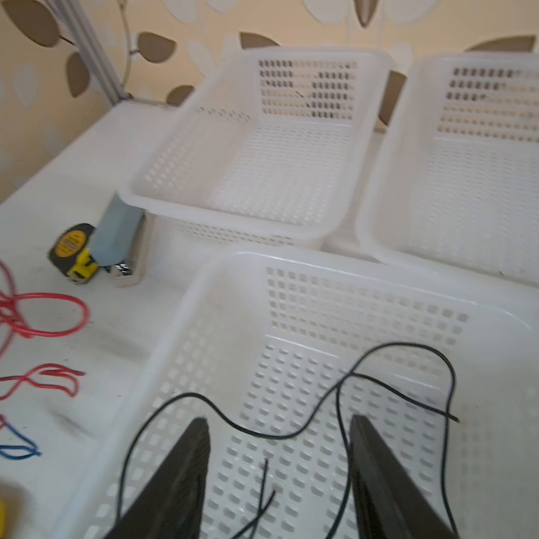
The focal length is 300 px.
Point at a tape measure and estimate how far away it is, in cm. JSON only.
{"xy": [71, 259], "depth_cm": 39.5}
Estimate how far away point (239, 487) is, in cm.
25.5
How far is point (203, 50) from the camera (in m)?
0.570
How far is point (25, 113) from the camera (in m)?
0.607
